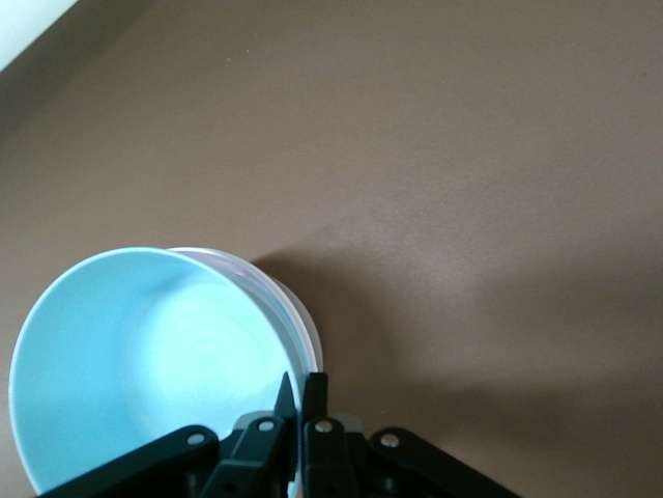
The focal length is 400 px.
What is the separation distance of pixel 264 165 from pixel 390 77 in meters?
0.085

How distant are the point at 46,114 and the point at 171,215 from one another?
0.164m

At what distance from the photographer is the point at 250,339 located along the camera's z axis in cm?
18.5

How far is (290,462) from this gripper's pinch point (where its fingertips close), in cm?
4.2

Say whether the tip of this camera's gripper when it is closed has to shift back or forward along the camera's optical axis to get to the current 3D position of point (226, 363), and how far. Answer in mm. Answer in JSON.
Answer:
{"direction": "forward", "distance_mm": 26}

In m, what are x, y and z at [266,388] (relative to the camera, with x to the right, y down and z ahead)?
(-0.031, 0.062, 0.181)

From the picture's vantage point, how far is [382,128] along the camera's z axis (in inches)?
8.19

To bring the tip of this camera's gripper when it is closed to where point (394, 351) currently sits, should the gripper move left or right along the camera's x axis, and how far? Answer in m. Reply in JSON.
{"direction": "right", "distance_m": 0.041}

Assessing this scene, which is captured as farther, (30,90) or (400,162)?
(30,90)

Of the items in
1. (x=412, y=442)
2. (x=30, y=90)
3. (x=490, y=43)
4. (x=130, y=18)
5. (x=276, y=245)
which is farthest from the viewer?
(x=30, y=90)

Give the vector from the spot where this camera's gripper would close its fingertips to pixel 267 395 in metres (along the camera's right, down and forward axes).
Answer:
(-0.019, 0.006, 0.017)

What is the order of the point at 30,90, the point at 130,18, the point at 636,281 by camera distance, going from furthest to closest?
1. the point at 30,90
2. the point at 130,18
3. the point at 636,281

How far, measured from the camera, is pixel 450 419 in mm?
186

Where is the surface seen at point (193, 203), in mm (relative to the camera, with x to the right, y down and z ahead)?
(-90, -30, 255)

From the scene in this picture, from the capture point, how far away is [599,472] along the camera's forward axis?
0.533ft

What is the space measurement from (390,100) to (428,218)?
0.065 meters

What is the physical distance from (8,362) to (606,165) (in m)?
0.429

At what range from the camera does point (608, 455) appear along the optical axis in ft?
0.529

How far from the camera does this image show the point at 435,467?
0.099 meters

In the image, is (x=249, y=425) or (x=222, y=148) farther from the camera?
(x=222, y=148)

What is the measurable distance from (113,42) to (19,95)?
0.114 m

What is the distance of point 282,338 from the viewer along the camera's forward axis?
0.144 metres

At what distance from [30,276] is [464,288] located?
0.329m

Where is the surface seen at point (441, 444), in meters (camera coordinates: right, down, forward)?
(0.051, 0.091, 0.187)

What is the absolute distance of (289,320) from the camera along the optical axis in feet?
0.542

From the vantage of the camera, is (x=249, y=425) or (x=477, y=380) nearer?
(x=249, y=425)

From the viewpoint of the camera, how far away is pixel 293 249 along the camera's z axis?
8.83 inches
